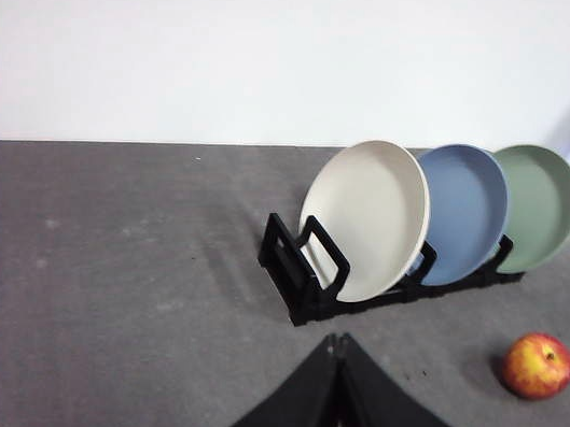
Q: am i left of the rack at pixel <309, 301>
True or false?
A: False
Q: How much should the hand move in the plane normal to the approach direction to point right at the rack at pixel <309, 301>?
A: The gripper should go 3.2 cm to the left and 17.6 cm down.
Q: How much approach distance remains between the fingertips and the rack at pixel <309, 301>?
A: Still 38.4 cm.
